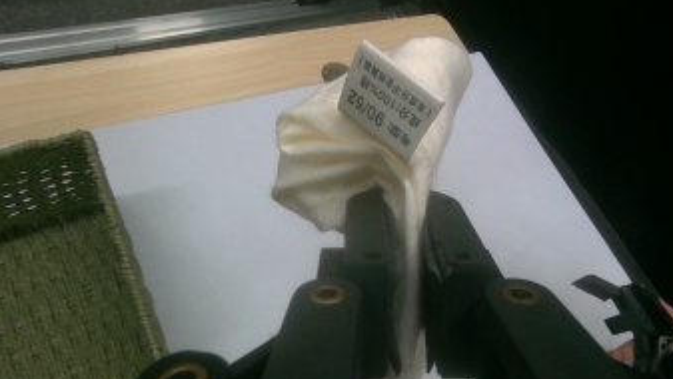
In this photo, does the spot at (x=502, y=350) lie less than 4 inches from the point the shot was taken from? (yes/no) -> Yes
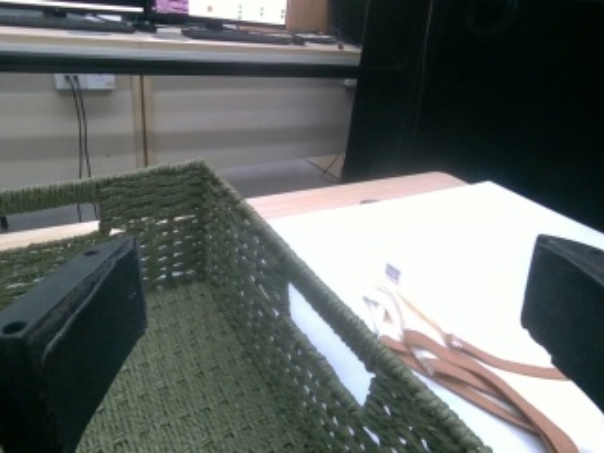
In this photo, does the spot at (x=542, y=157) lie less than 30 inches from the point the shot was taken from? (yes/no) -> No
